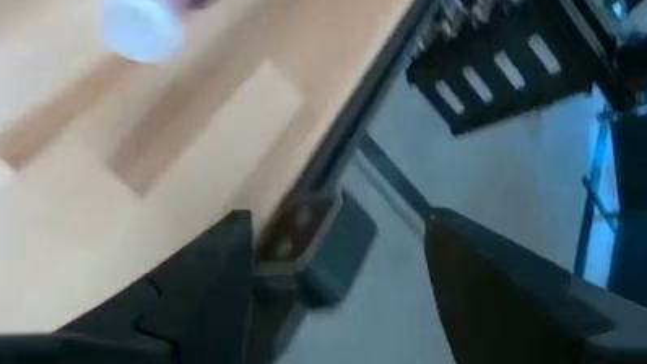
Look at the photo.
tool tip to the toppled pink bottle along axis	85mm.
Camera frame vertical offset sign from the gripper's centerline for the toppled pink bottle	Up.
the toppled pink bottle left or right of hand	Left.
